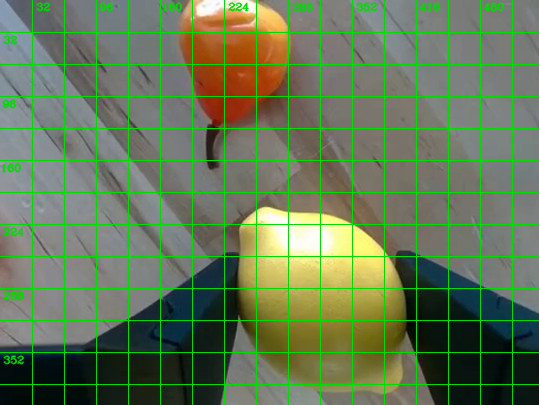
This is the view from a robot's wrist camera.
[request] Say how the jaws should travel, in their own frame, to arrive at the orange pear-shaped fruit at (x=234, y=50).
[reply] left by 25 mm; up by 60 mm; forward by 7 mm
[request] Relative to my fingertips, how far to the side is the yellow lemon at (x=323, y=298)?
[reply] left by 3 mm
